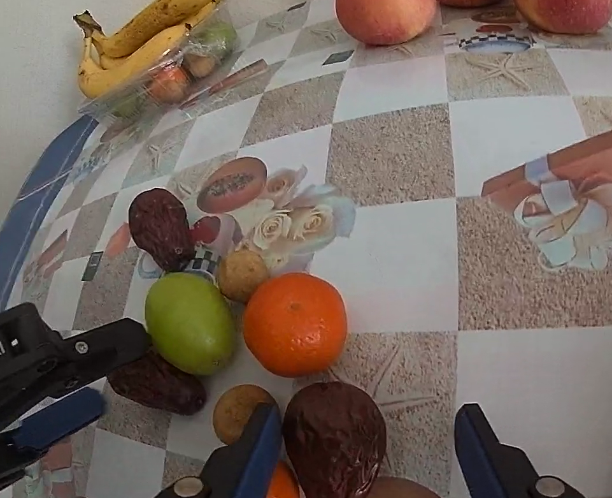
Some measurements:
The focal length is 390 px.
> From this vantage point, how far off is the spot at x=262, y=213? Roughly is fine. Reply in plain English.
In camera coordinates, the spot at x=262, y=213 has a depth of 21cm.
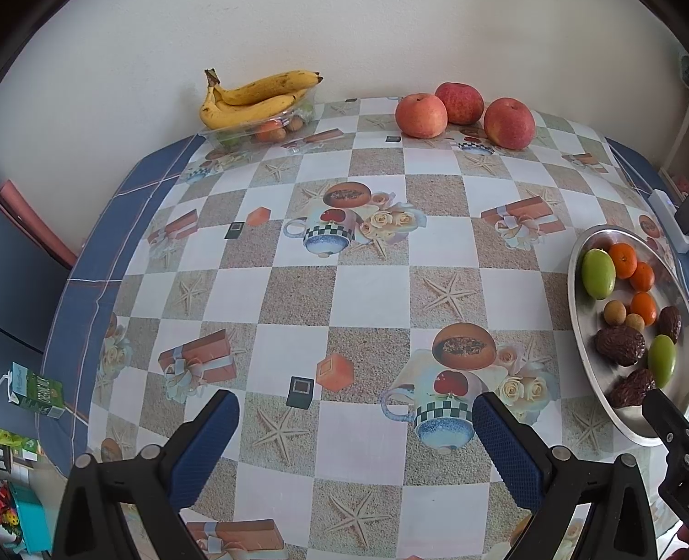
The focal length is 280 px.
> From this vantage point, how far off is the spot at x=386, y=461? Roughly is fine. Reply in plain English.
In camera coordinates, the spot at x=386, y=461 has a depth of 17cm.
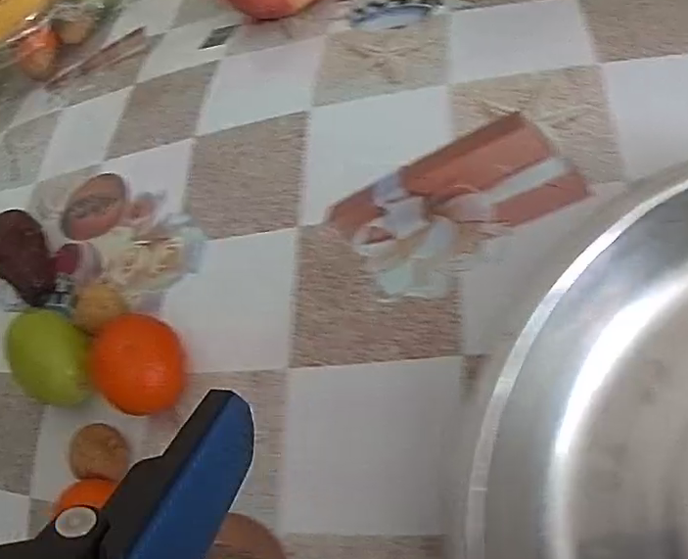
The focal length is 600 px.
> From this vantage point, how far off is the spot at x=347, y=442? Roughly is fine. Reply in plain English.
In camera coordinates, the spot at x=347, y=442 has a depth of 20cm.
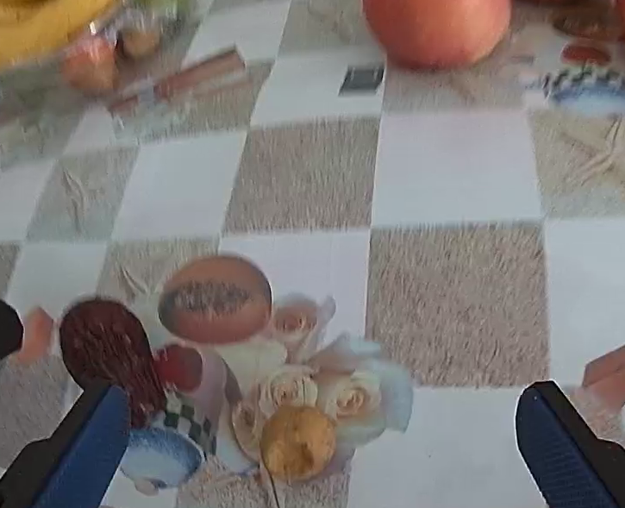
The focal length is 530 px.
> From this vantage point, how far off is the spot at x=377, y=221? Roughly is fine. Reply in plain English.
In camera coordinates, the spot at x=377, y=221 has a depth of 21cm.
